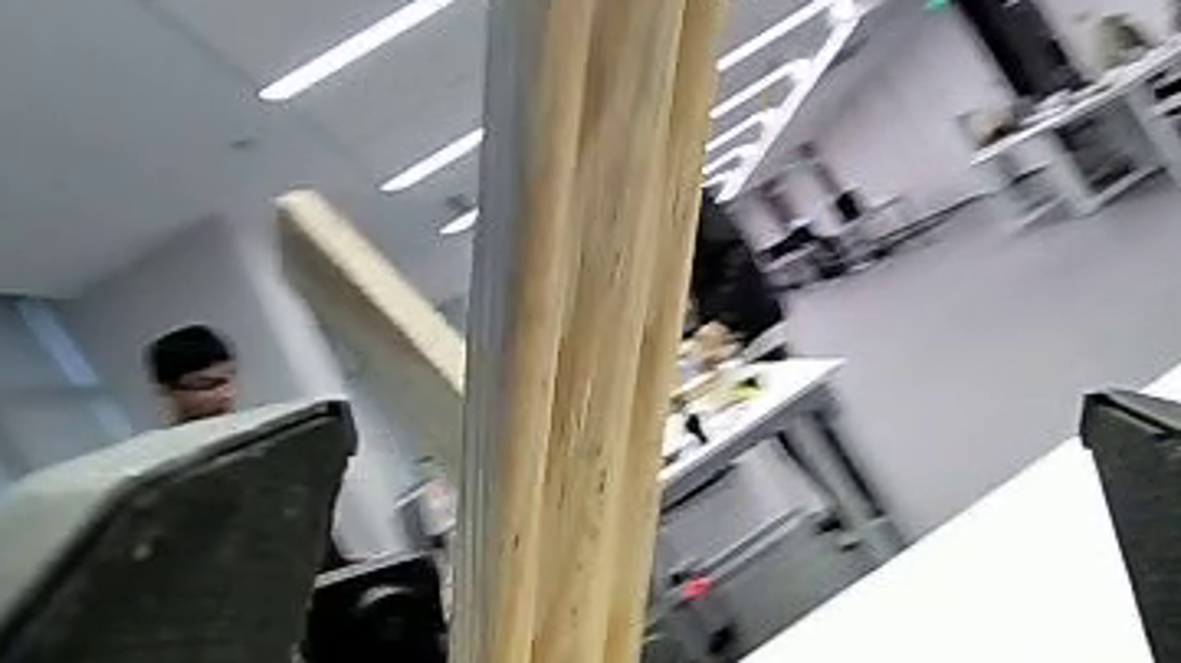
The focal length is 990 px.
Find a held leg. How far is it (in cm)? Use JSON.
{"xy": [575, 526], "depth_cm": 19.8}
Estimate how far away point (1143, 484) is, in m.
0.09
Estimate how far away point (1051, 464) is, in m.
0.80
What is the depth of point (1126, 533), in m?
0.09
